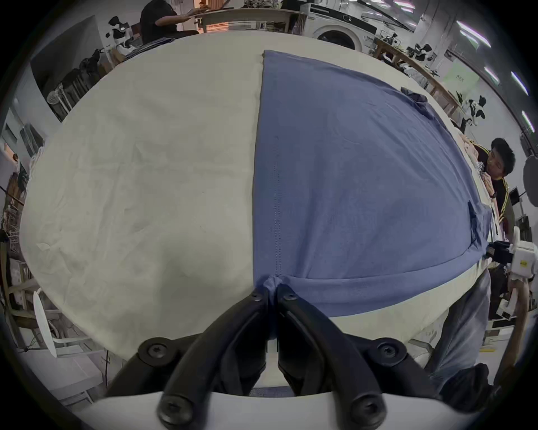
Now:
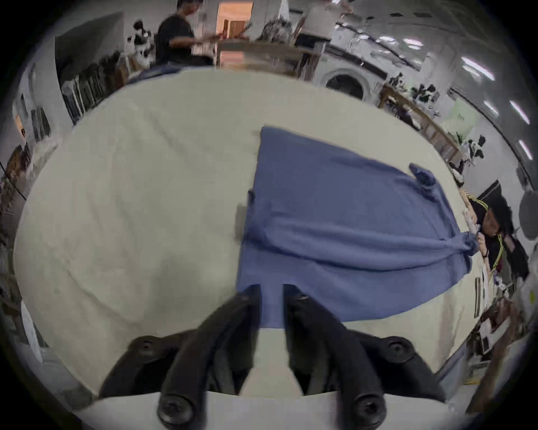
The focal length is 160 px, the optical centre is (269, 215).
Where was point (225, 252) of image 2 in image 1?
[249, 98]
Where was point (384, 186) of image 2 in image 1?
[378, 90]
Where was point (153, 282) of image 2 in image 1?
[181, 123]
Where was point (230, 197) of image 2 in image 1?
[248, 77]
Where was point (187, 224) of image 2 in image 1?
[214, 90]
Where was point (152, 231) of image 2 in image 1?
[181, 99]
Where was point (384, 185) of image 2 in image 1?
[378, 90]
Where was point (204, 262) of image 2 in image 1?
[231, 104]
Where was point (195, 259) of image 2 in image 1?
[223, 103]
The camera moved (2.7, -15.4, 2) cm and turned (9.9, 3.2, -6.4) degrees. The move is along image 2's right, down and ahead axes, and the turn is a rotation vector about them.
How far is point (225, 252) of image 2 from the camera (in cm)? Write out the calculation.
Same point in image 1: (249, 98)
Lens distortion: too large to triangulate
Estimated depth ≈ 16.0 cm
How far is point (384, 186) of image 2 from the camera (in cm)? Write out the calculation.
Same point in image 1: (378, 90)
Lens distortion: too large to triangulate
Estimated depth ≈ 27.3 cm
